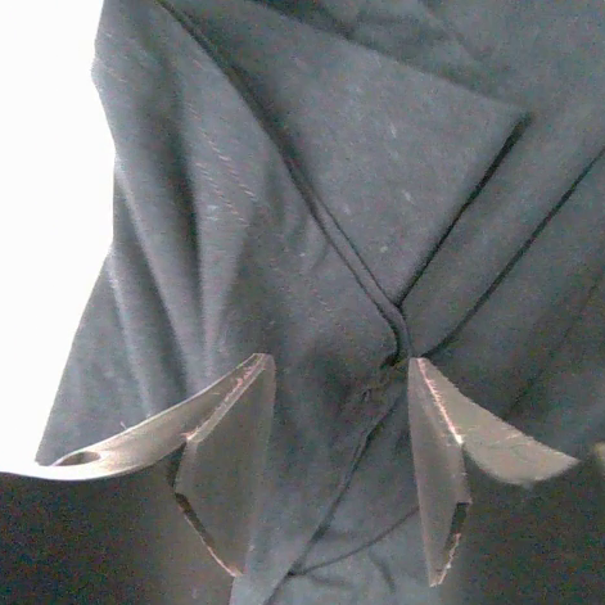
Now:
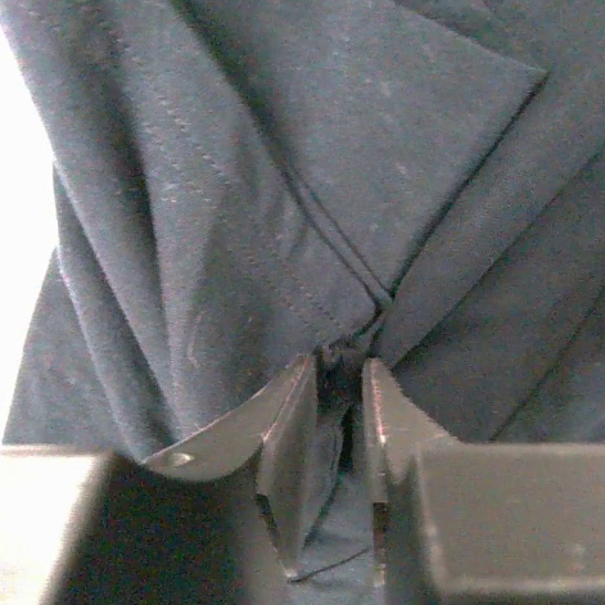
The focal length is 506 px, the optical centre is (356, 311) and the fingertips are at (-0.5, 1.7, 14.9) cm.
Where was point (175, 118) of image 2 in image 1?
[220, 155]
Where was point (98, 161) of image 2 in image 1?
[158, 187]
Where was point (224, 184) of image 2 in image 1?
[256, 207]
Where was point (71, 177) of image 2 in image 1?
[136, 199]
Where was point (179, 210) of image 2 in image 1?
[219, 226]
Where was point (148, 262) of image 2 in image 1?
[190, 270]
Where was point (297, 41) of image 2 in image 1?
[319, 94]
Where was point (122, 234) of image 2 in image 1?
[170, 245]
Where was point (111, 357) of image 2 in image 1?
[146, 351]
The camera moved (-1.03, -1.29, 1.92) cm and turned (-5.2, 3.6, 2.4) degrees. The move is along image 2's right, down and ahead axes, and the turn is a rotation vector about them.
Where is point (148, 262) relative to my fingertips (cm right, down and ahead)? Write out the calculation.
Match in image 1: (190, 270)
Lens distortion: small
With the camera's turn undone = (190, 270) rotated by (5.2, -3.6, -2.4) degrees = (149, 230)
Parallax in y = 230 − 262 = -32 px
Pixels from centre = 230 − 311 = -81 px
Depth = (focal length × move down − pixels from centre × move ahead) / parallax = (506 × (-1.29) − (-81) × 1.92) / (-32) = (-652.74 − (-155.52)) / (-32) = -497.22 / (-32) = 15.5 cm
Right of the camera = (x − centre x) × depth / focal length = (148 − 356) × 15.5 / 506 = -6.4 cm
Down from the camera = (y − centre y) × depth / focal length = (262 − 311) × 15.5 / 506 = -1.5 cm
Offset = (right, down, depth) − fingertips = (-6.4, -1.5, 15.5) − (-0.5, 1.7, 14.9) = (-5.9, -3.2, 0.6) cm
Between the fingers? no
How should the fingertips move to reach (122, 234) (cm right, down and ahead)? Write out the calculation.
Match in image 1: (170, 245)
Lens distortion: small
With the camera's turn undone = (170, 245) rotated by (5.2, -3.6, -2.4) degrees = (126, 204)
Parallax in y = 204 − 234 = -30 px
Pixels from centre = 204 − 311 = -107 px
Depth = (focal length × move down − pixels from centre × move ahead) / parallax = (506 × (-1.29) − (-107) × 1.92) / (-30) = (-652.74 − (-205.44)) / (-30) = -447.3 / (-30) = 14.9 cm
Right of the camera = (x − centre x) × depth / focal length = (122 − 356) × 14.9 / 506 = -6.9 cm
Down from the camera = (y − centre y) × depth / focal length = (234 − 311) × 14.9 / 506 = -2.3 cm
Offset = (right, down, depth) − fingertips = (-6.9, -2.3, 14.9) − (-0.5, 1.7, 14.9) = (-6.4, -4.0, 0.0) cm
Between the fingers? no
